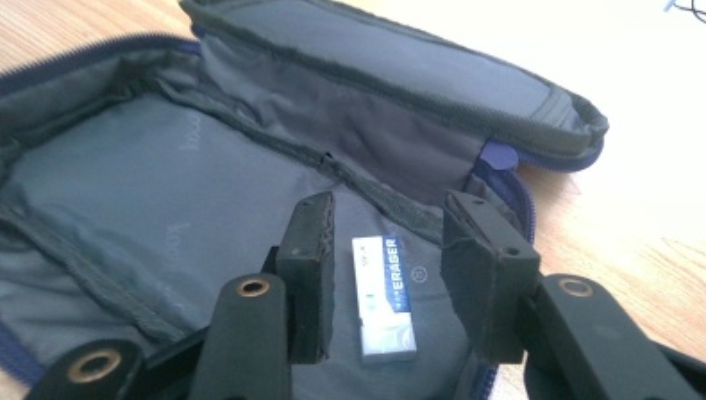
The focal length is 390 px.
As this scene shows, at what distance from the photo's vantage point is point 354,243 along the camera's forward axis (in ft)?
0.478

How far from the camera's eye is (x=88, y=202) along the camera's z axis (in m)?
0.159

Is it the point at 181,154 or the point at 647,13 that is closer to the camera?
the point at 181,154

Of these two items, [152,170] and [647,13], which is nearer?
[152,170]

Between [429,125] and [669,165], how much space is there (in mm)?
139

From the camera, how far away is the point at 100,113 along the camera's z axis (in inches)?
7.58

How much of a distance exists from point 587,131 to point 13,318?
0.641 feet

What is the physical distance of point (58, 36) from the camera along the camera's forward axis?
248mm

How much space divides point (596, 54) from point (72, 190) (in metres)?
0.307

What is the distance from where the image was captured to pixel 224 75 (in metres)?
0.199

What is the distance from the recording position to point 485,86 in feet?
0.553

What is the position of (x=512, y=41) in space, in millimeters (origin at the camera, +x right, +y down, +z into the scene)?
(107, -107, 260)

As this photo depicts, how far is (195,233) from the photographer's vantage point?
15.8cm

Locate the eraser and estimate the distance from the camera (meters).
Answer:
(385, 300), 0.132 meters

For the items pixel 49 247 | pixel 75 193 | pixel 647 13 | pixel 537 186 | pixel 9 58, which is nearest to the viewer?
pixel 49 247

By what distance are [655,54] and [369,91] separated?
222 millimetres

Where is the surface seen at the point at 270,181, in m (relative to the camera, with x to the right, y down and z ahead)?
(-0.037, -0.008, 0.175)

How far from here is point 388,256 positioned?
14.2 cm
